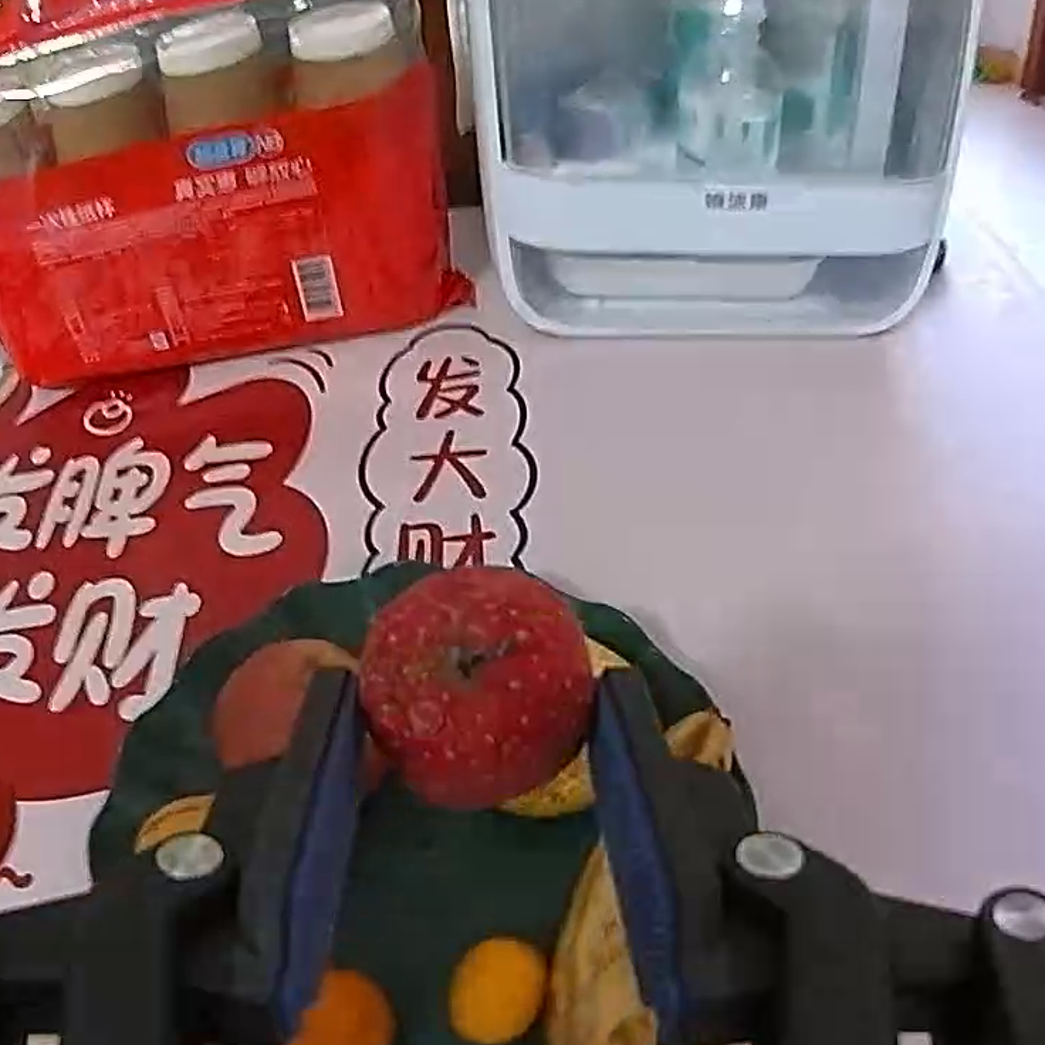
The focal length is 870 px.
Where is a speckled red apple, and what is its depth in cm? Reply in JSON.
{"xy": [479, 689], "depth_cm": 10.8}
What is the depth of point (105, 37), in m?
0.375
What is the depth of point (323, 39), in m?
0.391
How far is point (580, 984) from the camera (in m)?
0.225
